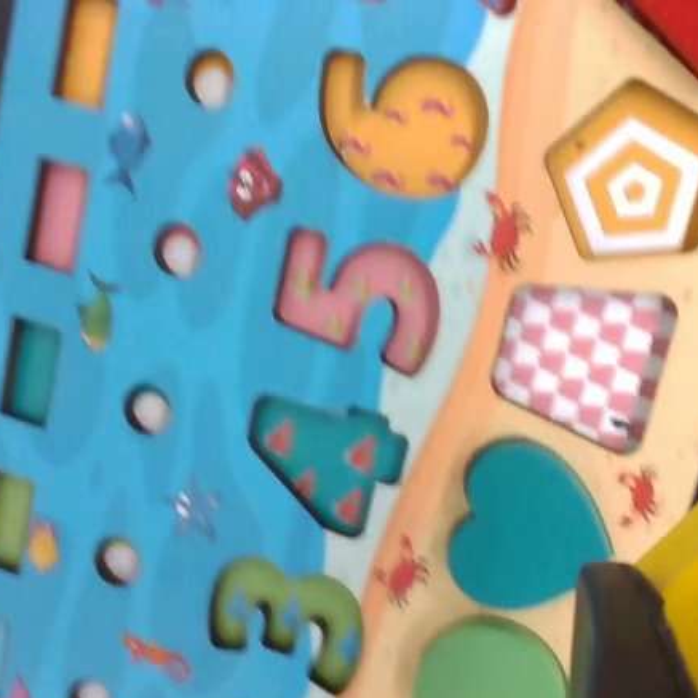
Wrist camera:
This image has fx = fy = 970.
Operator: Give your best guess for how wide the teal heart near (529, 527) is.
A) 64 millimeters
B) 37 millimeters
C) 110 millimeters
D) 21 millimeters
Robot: B) 37 millimeters
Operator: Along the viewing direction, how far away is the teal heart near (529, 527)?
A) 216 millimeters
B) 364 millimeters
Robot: A) 216 millimeters
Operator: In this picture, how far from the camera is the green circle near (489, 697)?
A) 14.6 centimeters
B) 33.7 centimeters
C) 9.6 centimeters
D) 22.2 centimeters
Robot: D) 22.2 centimeters
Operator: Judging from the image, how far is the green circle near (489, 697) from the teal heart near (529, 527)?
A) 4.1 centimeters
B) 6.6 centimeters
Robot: A) 4.1 centimeters
